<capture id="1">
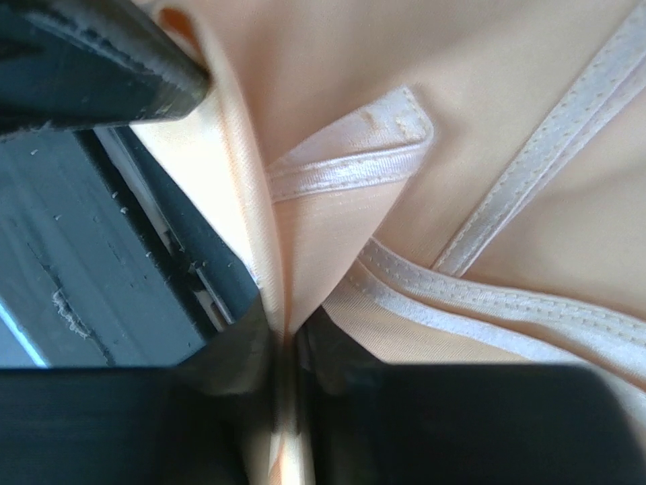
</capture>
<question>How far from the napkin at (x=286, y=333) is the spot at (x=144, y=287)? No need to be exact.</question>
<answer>10 cm.</answer>
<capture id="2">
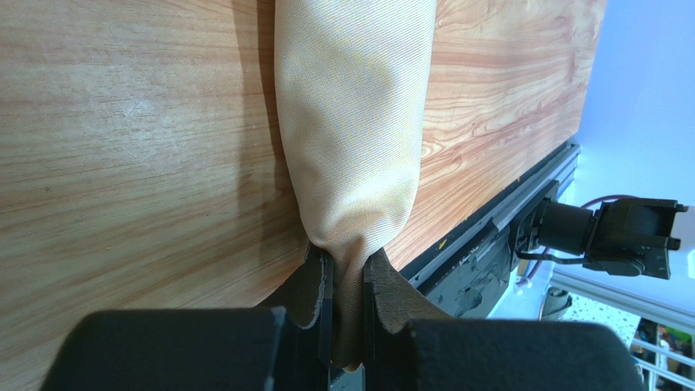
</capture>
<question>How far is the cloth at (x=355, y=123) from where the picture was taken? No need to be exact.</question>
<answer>12 cm.</answer>
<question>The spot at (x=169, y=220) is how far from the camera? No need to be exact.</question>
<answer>11 cm.</answer>
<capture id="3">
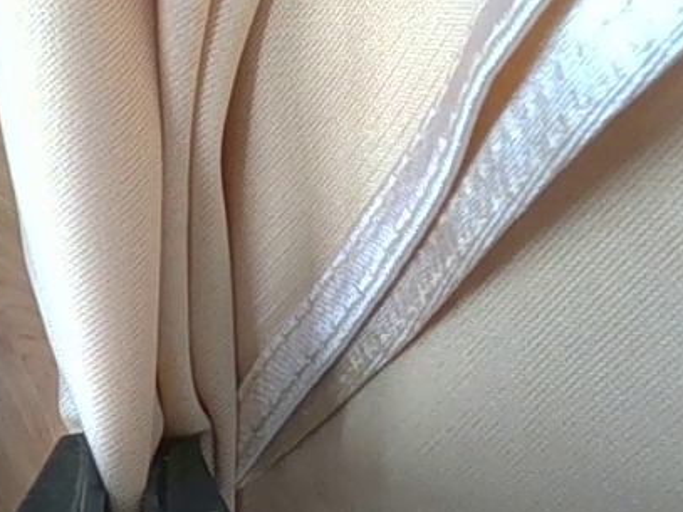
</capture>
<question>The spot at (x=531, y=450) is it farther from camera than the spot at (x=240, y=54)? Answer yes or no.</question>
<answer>No.</answer>
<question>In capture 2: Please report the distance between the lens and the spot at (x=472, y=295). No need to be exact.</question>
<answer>35 cm.</answer>
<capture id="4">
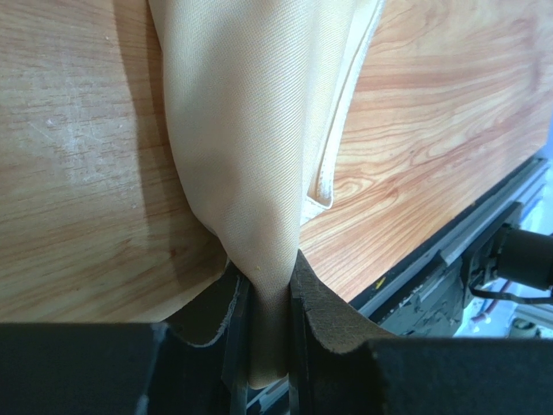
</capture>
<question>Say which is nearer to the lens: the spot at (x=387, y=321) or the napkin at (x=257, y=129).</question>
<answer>The napkin at (x=257, y=129).</answer>
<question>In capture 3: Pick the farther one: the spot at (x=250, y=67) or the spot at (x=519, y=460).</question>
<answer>The spot at (x=250, y=67).</answer>
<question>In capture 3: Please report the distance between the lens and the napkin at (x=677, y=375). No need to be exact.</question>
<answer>10 cm.</answer>
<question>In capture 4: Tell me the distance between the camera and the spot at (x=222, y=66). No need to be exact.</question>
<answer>11 cm.</answer>
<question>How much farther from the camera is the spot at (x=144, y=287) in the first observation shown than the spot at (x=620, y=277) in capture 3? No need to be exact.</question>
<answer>8 cm.</answer>
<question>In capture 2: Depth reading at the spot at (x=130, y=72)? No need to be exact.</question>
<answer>9 cm.</answer>
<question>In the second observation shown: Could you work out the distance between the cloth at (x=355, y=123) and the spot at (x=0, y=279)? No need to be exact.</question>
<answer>10 cm.</answer>
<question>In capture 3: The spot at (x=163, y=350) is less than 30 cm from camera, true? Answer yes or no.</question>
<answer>Yes.</answer>
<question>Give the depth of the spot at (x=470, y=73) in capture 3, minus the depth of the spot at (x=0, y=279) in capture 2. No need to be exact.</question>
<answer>3 cm.</answer>
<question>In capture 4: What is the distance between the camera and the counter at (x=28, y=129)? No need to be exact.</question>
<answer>9 cm.</answer>
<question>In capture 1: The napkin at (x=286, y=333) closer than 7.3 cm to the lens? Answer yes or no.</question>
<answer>No.</answer>
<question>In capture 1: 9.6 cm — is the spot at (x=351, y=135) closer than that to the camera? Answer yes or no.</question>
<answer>No.</answer>
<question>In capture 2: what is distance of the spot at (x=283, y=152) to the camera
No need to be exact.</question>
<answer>13 cm.</answer>
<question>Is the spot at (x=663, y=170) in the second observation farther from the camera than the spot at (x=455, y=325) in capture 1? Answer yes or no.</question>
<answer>Yes.</answer>
